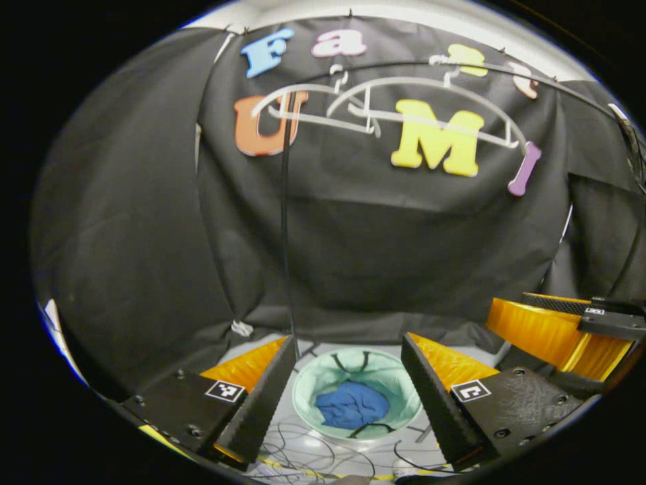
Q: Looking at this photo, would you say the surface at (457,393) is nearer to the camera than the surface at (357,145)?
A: yes
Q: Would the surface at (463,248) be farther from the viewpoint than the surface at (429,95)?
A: yes
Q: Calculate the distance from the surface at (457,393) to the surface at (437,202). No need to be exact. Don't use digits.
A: seven hundred sixty-two millimetres
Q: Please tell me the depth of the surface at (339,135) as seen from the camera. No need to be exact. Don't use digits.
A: six hundred thirty-five millimetres
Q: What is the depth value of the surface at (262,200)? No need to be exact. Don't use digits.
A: eight hundred twenty-one millimetres
